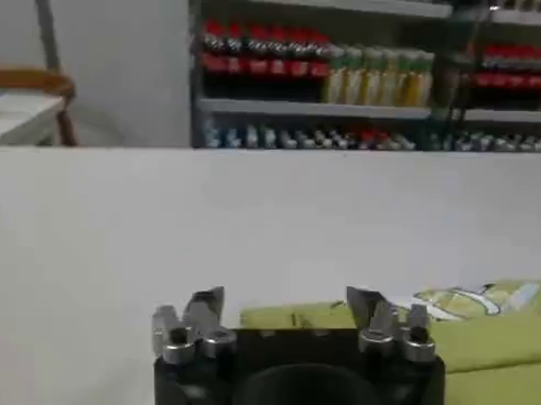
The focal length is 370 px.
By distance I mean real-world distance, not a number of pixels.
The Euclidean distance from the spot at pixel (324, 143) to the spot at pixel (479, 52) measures 0.62 meters.
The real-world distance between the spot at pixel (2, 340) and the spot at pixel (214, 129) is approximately 1.31 meters.
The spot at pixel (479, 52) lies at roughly 1.28 meters from the camera.
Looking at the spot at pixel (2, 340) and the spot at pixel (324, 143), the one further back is the spot at pixel (324, 143).
